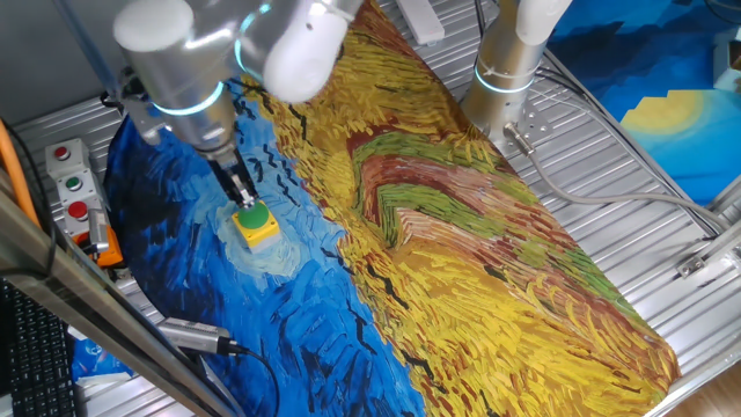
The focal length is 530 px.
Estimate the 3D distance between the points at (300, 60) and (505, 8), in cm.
48.7
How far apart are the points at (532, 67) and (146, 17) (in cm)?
73.4
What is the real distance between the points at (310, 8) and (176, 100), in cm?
21.9
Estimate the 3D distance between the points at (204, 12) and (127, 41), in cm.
9.6
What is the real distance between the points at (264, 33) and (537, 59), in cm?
61.0
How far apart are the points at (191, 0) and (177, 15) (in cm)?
4.2
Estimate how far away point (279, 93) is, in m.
0.660
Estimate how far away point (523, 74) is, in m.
1.063
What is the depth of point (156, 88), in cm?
68.4
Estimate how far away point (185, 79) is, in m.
0.677
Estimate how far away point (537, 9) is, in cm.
90.8
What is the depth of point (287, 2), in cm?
63.9
